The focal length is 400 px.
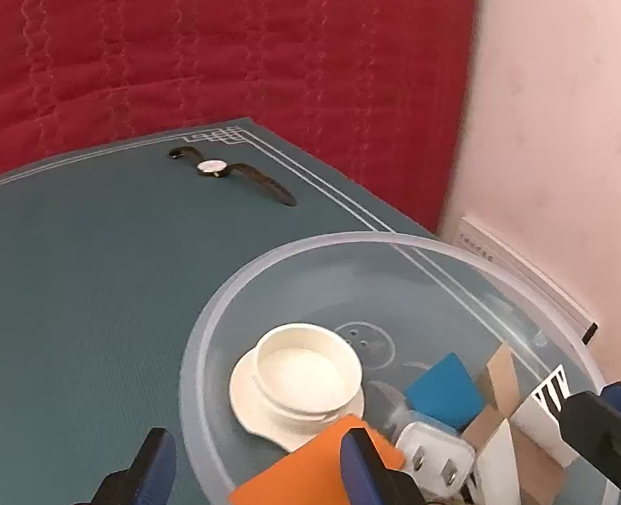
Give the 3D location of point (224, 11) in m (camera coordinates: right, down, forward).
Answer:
(-0.105, -0.348, 0.483)

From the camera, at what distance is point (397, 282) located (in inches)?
10.25

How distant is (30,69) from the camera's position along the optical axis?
38.2 cm

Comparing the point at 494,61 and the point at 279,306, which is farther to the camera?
the point at 494,61

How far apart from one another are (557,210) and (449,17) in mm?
429

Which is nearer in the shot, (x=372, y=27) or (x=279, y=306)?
(x=279, y=306)

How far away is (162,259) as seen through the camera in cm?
27.4

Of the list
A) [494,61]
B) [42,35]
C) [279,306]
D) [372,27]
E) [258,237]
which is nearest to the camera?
[279,306]

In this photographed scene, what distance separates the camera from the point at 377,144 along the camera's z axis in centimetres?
73.6

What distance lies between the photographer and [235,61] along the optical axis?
1.740 ft

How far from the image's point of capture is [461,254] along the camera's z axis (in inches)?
10.22

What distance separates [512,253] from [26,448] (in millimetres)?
885

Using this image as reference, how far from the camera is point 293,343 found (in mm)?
184

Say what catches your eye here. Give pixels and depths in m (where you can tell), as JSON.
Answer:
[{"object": "clear bowl", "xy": [208, 332]}, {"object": "orange card", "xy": [298, 493], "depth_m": 0.110}, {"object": "wristwatch", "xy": [212, 166], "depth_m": 0.403}]

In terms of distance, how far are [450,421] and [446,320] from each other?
9.1 cm

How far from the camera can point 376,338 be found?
22.7 cm

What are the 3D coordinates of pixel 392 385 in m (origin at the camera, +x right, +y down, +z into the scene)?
(0.044, 0.068, 0.199)

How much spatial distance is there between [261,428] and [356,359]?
0.179 feet
